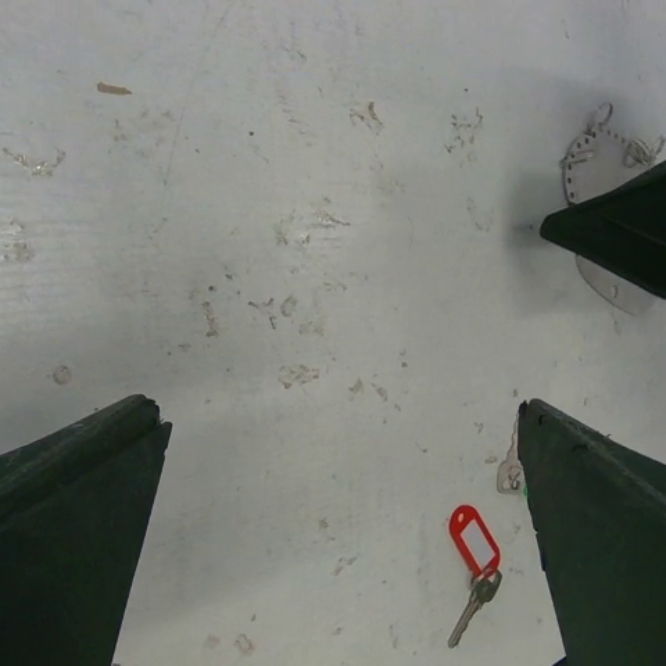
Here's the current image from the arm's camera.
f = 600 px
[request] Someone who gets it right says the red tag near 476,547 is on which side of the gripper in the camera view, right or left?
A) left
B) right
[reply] B
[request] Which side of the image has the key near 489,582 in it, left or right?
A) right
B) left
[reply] A
